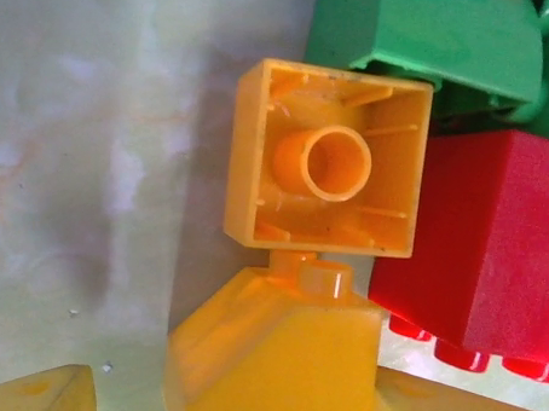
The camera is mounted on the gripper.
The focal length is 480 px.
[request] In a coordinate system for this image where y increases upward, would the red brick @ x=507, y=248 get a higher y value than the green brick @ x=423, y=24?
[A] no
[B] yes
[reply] [A]
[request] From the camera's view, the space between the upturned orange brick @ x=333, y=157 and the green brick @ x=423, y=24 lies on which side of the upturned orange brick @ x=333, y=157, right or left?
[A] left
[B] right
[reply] [B]
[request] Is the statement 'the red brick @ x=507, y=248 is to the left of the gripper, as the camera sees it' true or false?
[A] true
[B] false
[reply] [B]
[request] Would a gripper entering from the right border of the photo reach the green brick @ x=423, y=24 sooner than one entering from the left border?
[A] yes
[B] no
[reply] [A]
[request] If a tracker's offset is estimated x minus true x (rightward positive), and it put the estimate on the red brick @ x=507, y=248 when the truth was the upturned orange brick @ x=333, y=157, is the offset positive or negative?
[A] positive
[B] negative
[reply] [A]
